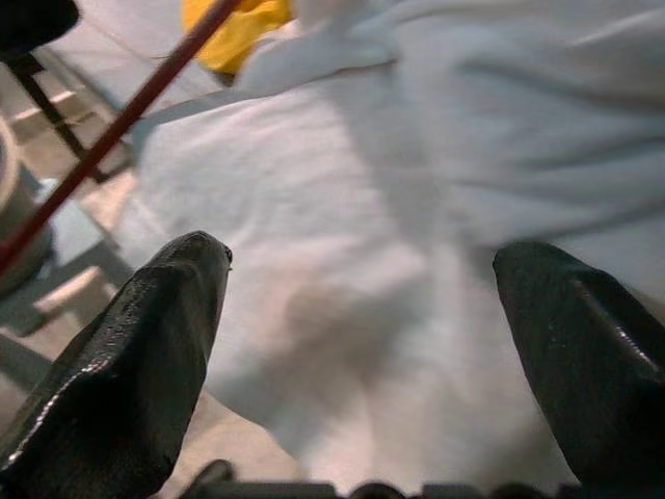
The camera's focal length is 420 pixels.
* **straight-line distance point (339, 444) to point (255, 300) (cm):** 5.0
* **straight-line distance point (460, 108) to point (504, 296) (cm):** 4.9
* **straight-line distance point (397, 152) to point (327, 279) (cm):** 4.7
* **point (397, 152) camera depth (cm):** 13.6
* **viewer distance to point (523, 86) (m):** 0.097
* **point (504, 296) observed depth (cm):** 10.0
